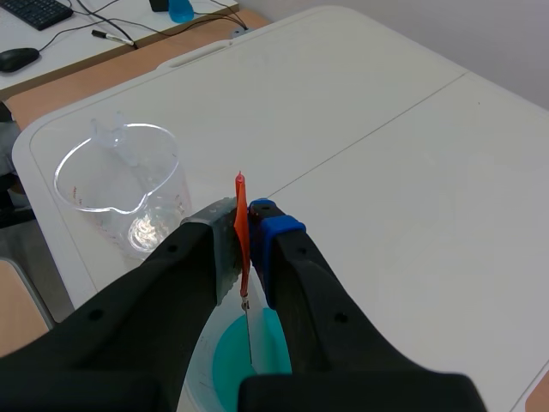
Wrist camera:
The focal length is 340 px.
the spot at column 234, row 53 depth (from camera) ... 48.7 cm.
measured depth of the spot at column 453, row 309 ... 28.3 cm.
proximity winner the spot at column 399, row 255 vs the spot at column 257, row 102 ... The spot at column 399, row 255.
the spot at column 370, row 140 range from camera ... 39.2 cm.
